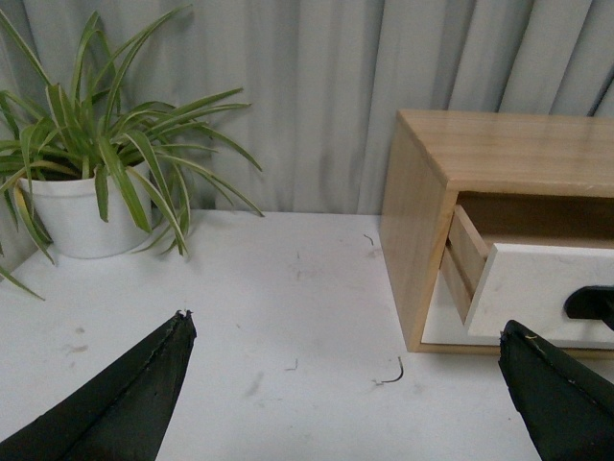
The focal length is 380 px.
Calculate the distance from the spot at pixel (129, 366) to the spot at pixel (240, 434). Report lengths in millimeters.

approximately 303 millimeters

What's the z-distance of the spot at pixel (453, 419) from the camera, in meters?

approximately 0.358 meters

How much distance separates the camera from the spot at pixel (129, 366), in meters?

approximately 0.076 meters

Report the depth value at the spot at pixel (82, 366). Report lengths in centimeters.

approximately 39.3 centimeters

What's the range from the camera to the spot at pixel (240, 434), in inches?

approximately 13.3 inches

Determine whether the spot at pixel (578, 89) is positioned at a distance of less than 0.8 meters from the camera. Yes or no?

yes

